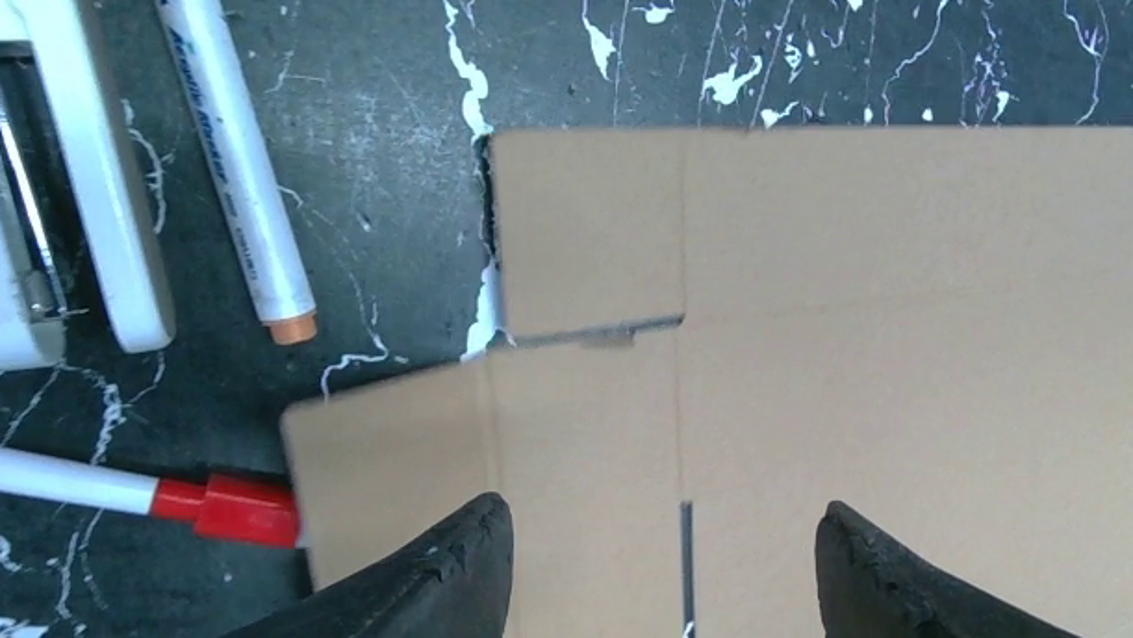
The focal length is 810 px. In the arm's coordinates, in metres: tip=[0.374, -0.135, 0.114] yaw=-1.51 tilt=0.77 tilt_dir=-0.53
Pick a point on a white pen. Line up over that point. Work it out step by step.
White pen: at (188, 6)
Where the gripper would land: (504, 394)
Offset right in the picture ≈ -0.067 m
Offset up in the picture ≈ 0.095 m
Picture right, in the arm's axes = (cos(yaw), sin(yaw)) = (cos(-1.51), sin(-1.51)) = (0.061, -0.998)
Picture up, in the arm's axes = (-sin(yaw), cos(yaw)) = (0.998, 0.061)
Move = offset right · picture right + offset up · picture up = -0.067 · (0.061, -0.998) + 0.095 · (0.998, 0.061) = (0.091, 0.073) m
Target = tip + move = (0.374, -0.135) + (0.091, 0.073) = (0.465, -0.062) m
Distance to move = √(0.091² + 0.073²) = 0.117 m
Lined up already (within 0.02 m)? 0.117 ≥ 0.02, so no
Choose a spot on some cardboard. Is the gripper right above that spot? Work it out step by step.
Cardboard: at (920, 284)
Where the gripper would land: (504, 394)
Offset right in the picture ≈ 0.156 m
Offset up in the picture ≈ 0.024 m
Picture right, in the arm's axes = (cos(yaw), sin(yaw)) = (cos(-1.51), sin(-1.51)) = (0.061, -0.998)
Picture up, in the arm's axes = (-sin(yaw), cos(yaw)) = (0.998, 0.061)
Move = offset right · picture right + offset up · picture up = 0.156 · (0.061, -0.998) + 0.024 · (0.998, 0.061) = (0.033, -0.154) m
Target = tip + move = (0.374, -0.135) + (0.033, -0.154) = (0.407, -0.289) m
Distance to move = √(0.033² + (-0.154)²) = 0.157 m
Lined up (within 0.02 m)? 0.157 ≥ 0.02, so no
